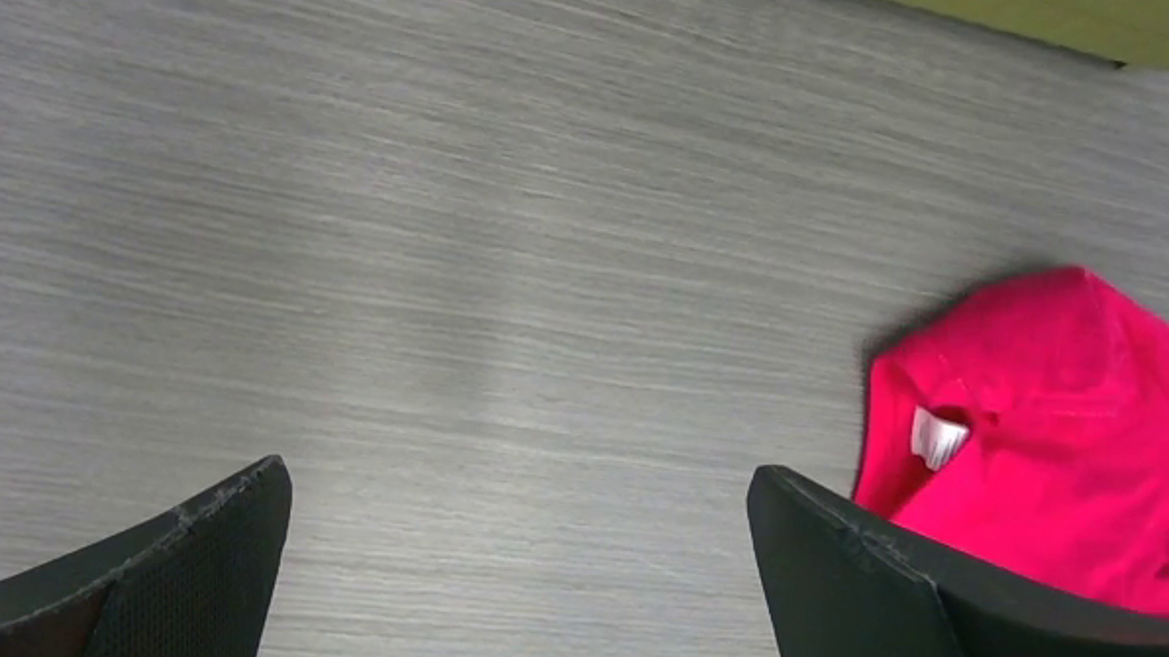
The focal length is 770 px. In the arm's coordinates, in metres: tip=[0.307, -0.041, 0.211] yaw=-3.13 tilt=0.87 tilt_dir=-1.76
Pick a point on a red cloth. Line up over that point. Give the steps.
Red cloth: pixel (1048, 363)
Going straight down, the gripper lands at: (428, 411)
Error right in the image ≈ 0.302 m
Error up in the image ≈ 0.020 m
Image right, in the arm's axes = (cos(yaw), sin(yaw)) = (cos(-3.13), sin(-3.13)) = (-1.000, -0.012)
Image up, in the arm's axes = (-sin(yaw), cos(yaw)) = (0.012, -1.000)
Move = error right × image right + error up × image up = 0.302 × (-1.000, -0.012) + 0.020 × (0.012, -1.000) = (-0.302, -0.024) m
Target = tip + move = (0.307, -0.041) + (-0.302, -0.024) = (0.005, -0.065) m
Distance to move = √((-0.302)² + (-0.024)²) = 0.303 m
Lined up to begin with (within 0.02 m)? 0.303 ≥ 0.02, so no
